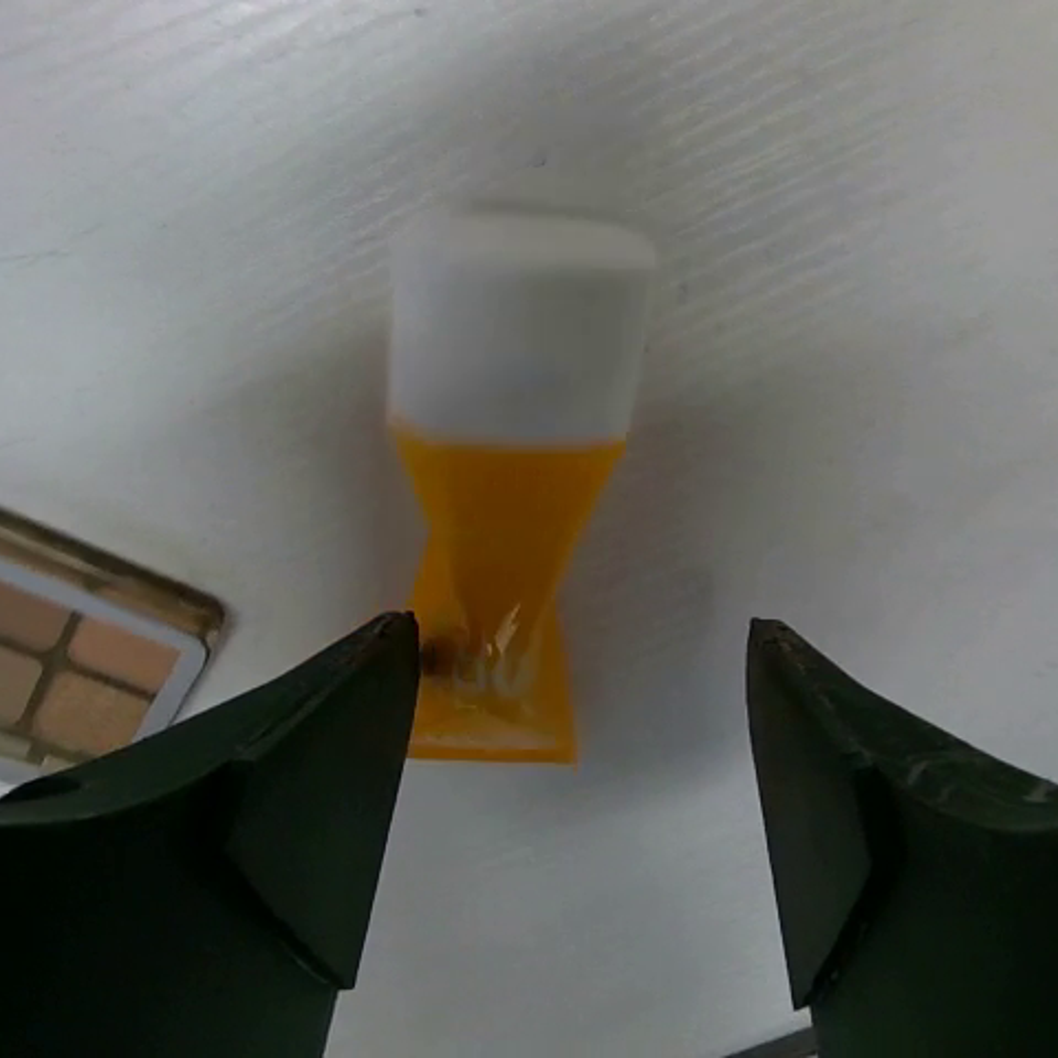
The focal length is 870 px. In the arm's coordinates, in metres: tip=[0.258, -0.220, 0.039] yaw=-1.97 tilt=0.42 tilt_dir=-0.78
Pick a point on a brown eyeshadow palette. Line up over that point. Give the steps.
Brown eyeshadow palette: at (65, 651)
Spot straight below the gripper: (564, 570)
Offset right in the picture ≈ -0.093 m
Offset up in the picture ≈ -0.008 m
Picture right, in the arm's axes = (cos(yaw), sin(yaw)) = (cos(-1.97), sin(-1.97)) = (-0.389, -0.921)
Picture up, in the arm's axes = (-sin(yaw), cos(yaw)) = (0.921, -0.389)
Move = offset right × picture right + offset up × picture up = -0.093 × (-0.389, -0.921) + (-0.008) × (0.921, -0.389) = (0.029, 0.089) m
Goal = tip + move = (0.258, -0.220) + (0.029, 0.089) = (0.287, -0.131) m
Distance to move = √(0.029² + 0.089²) = 0.094 m
Lined up before the move (within 0.02 m)? 0.094 ≥ 0.02, so no
